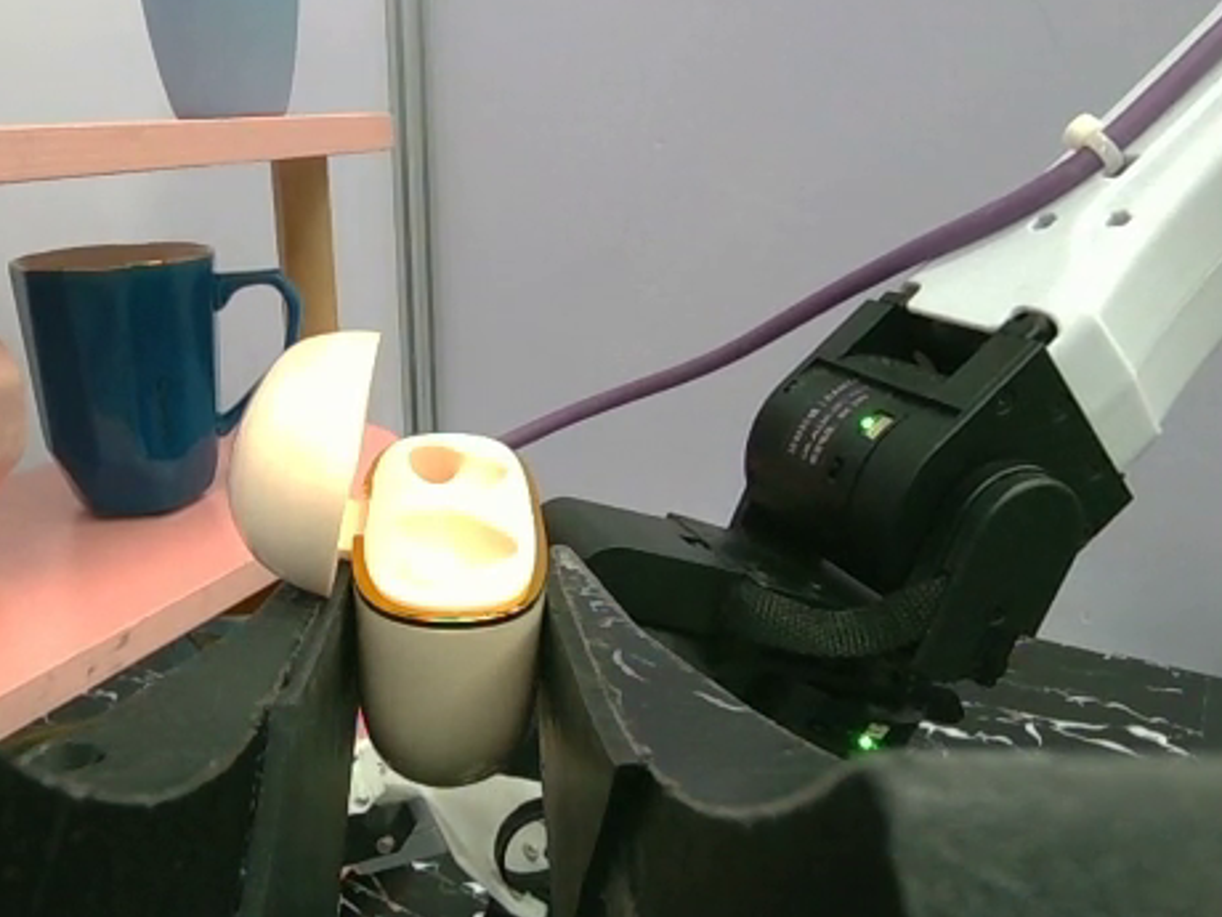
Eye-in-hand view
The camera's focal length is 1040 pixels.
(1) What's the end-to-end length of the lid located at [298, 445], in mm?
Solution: 29mm
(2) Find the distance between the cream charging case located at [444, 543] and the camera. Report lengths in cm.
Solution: 11.8cm
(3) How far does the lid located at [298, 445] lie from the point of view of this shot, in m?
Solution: 0.110m
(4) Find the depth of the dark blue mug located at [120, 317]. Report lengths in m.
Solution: 0.416m
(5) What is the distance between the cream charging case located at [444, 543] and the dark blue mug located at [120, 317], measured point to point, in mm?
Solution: 333mm
